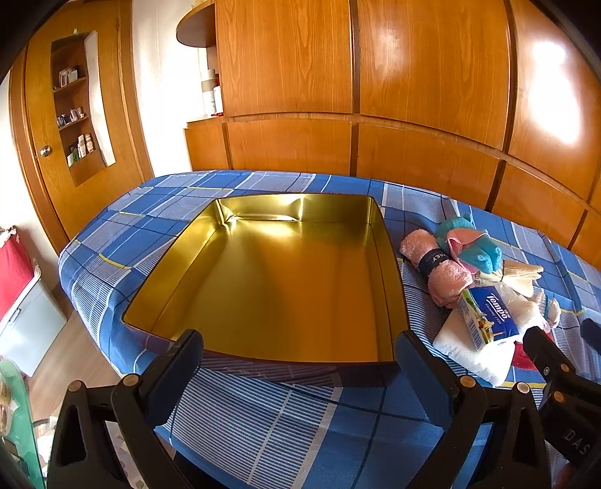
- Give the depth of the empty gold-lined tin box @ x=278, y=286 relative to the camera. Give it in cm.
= 27.8
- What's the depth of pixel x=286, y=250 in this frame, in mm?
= 330
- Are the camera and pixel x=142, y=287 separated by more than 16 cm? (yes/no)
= yes
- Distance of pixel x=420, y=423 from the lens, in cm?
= 14.2
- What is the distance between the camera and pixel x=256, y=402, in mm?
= 172
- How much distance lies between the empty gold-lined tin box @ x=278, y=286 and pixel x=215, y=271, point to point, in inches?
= 3.7
